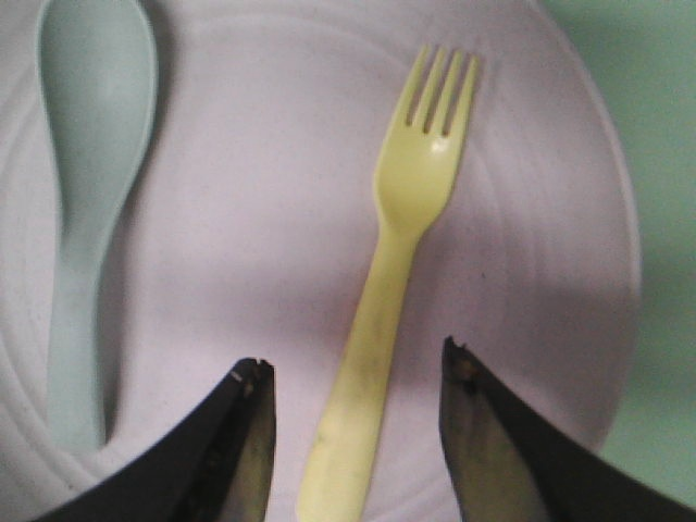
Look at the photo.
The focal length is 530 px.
Q1. What's the as-the-crow-flies distance from the fork at (388, 284) to pixel (77, 408)? I need it in millimeters. No need to be exact. Number only.
A1. 109

Q2. How far is pixel (520, 146) to pixel (240, 133)? I need it in millimeters. No need to be exact. Number only.
A2. 92

Q3. What depth does the camera see pixel (77, 408) at? I need it in millimeters. No need to be exact. Number only.
A3. 175

Q4. Please tell me the depth of the fork at (388, 284) as seen from the camera. I need it in millimeters. No need to be exact. Number only.
A4. 172

Q5. How far away from the viewer does pixel (168, 319) sit? I need it in millimeters. No need to be exact. Number only.
A5. 183

